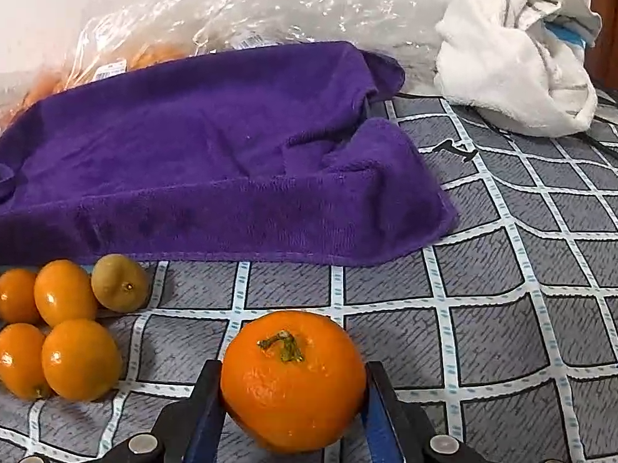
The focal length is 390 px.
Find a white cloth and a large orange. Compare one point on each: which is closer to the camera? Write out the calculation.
White cloth: pixel (502, 64), depth ≈ 19.7 cm
Large orange: pixel (294, 371), depth ≈ 9.2 cm
Compare the depths: 9.2 < 19.7
Closer: large orange
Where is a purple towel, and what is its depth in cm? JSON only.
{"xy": [252, 154], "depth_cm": 23.1}
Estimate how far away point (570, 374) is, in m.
0.11
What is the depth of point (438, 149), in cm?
22.0
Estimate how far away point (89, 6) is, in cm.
34.2
